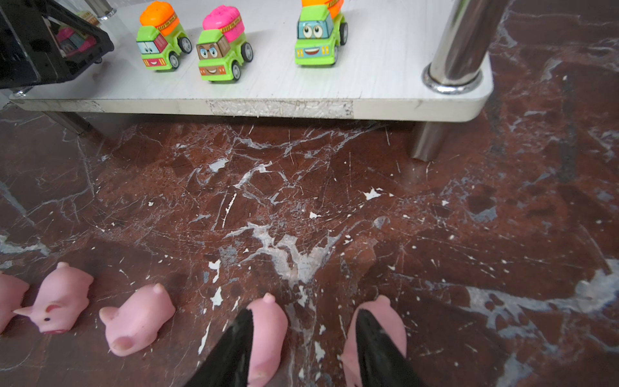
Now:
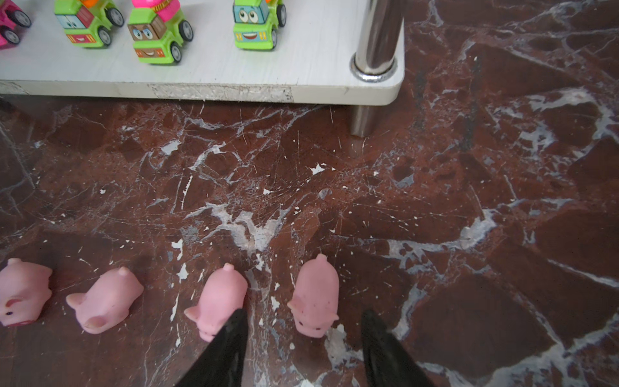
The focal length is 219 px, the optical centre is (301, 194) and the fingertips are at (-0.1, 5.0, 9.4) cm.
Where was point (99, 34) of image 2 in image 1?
[169, 59]
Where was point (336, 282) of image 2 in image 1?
[403, 336]
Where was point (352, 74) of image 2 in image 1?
[425, 86]
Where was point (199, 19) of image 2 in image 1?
[260, 42]
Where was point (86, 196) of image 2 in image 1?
[135, 208]
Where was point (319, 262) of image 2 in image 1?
[381, 306]
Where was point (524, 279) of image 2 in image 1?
out of view
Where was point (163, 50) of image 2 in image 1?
[225, 68]
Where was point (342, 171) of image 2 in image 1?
[402, 197]
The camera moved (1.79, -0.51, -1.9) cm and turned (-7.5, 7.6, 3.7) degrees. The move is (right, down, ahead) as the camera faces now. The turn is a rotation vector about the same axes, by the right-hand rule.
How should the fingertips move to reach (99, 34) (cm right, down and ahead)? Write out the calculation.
Same point in image 1: (169, 59)
Lens distortion: small
Without the rotation = (169, 59) rotated by (7.5, -7.6, -3.7) degrees = (97, 10)
Disparity in y = 10 - 34 = -24 px
Pixels from centre = 10 - 194 = -184 px
Depth = (focal length * move down - pixels from centre * move ahead) / disparity = (219 * (-0.51) - (-184) * (-1.9)) / (-24) = (-111.69 - 349.6) / (-24) = -461.29 / (-24) = 19.2 cm
Right of the camera ~ -17.8 cm
Down from the camera ~ -13.2 cm
Offset = (right, down, depth) - fingertips = (-17.8, -13.2, 19.2) - (-0.1, 5.0, 9.4) = (-17.7, -18.2, 9.8) cm
Between the fingers? no
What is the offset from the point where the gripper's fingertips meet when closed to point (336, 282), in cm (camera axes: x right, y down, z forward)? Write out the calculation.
Same point in image 1: (403, 336)
Lens distortion: small
Without the rotation = (403, 336) rotated by (7.5, -7.6, -3.7) degrees = (371, 287)
Disparity in x = 371 - 336 = 35 px
Pixels from centre = 371 - 301 = 70 px
Depth = (focal length * move right - pixels from centre * move ahead) / disparity = (219 * 1.79 - 70 * (-1.9)) / 35 = (392.01 - (-133)) / 35 = 525.01 / 35 = 15.0 cm
Right of the camera ~ 2.4 cm
Down from the camera ~ 5.6 cm
Offset = (right, down, depth) - fingertips = (2.4, 5.6, 15.0) - (-0.1, 5.0, 9.4) = (2.5, 0.6, 5.6) cm
Between the fingers? no
